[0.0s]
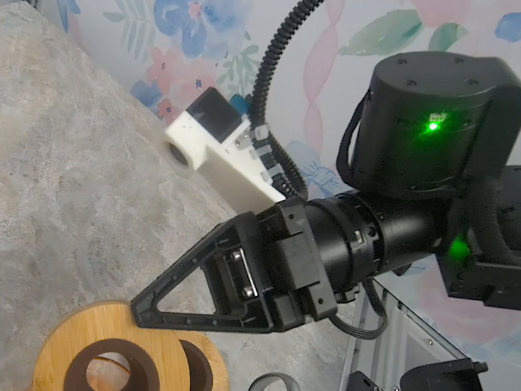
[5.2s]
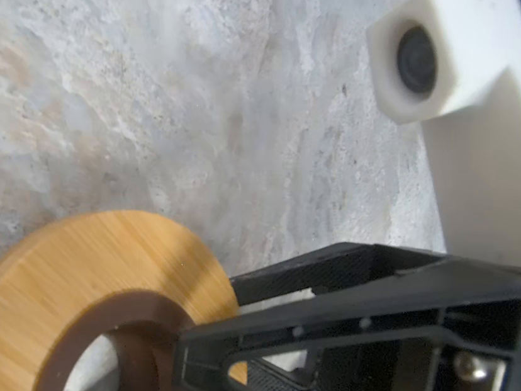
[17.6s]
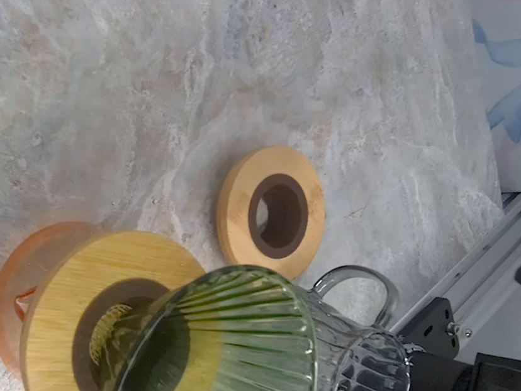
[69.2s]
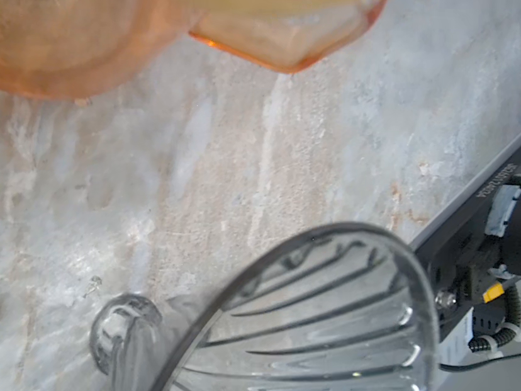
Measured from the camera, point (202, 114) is 17 centimetres away.
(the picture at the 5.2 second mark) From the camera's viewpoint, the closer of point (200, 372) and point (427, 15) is point (200, 372).
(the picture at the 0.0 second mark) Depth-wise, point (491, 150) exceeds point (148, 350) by 4 centimetres.
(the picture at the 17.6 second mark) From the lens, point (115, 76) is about 28 centimetres away.
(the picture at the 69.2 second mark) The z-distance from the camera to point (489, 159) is 37 centimetres.
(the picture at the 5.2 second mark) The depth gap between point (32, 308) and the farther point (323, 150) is 17 centimetres.
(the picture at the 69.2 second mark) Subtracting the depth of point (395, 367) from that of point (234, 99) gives 4 centimetres.
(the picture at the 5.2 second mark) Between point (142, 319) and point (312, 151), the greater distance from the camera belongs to point (312, 151).
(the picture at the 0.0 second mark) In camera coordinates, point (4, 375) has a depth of 30 centimetres.
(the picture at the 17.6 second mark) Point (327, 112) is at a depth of 43 centimetres.
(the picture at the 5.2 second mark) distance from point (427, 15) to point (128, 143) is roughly 9 centimetres
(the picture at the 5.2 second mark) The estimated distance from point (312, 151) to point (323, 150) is 1 centimetre.
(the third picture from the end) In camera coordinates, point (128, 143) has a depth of 14 centimetres.
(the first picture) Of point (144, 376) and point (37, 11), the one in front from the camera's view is point (144, 376).
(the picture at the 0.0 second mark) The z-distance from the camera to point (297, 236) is 25 centimetres.
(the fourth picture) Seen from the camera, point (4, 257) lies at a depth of 12 centimetres.
